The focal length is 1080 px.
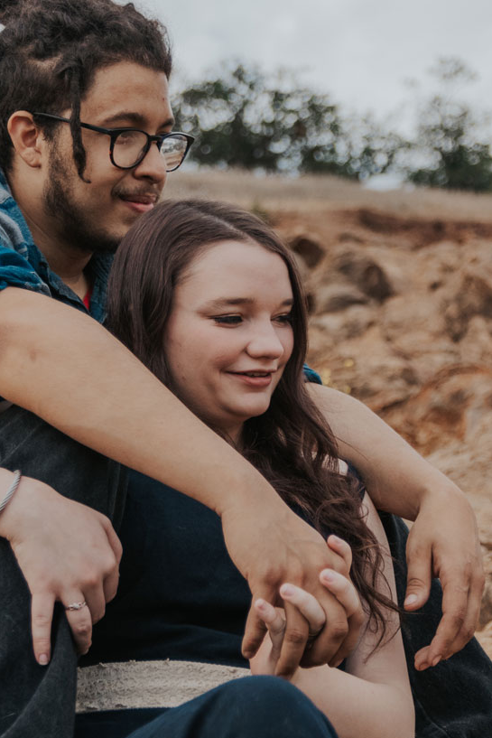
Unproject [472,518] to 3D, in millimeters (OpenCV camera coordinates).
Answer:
(446, 297, 2178)

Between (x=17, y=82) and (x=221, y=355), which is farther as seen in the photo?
(x=17, y=82)

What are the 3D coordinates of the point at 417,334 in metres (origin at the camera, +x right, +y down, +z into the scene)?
(1.31, -0.26, 8.50)

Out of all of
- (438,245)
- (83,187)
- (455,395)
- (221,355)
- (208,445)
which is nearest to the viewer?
(208,445)

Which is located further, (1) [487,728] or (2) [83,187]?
(2) [83,187]

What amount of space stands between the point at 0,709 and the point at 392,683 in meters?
0.69

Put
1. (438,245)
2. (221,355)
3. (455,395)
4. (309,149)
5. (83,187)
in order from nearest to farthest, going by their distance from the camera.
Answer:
(221,355)
(83,187)
(455,395)
(438,245)
(309,149)

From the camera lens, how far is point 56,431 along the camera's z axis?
5.86 ft

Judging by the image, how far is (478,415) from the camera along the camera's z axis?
648 cm

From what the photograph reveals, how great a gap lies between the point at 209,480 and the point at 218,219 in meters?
0.71

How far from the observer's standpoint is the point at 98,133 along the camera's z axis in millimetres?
2701

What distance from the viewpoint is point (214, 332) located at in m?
2.05

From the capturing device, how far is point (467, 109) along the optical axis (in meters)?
23.3

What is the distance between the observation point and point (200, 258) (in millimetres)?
2118

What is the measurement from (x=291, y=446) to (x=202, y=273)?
39 centimetres

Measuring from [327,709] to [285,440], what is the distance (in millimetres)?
605

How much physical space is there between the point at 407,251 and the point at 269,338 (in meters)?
8.31

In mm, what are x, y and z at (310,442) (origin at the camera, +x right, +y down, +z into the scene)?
(127, 147, 2183)

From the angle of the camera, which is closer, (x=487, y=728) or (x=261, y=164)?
(x=487, y=728)

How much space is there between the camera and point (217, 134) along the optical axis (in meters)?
24.6

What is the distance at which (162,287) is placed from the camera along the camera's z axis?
2102 mm

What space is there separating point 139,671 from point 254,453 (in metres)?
0.55

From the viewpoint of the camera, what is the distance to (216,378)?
2.06 metres
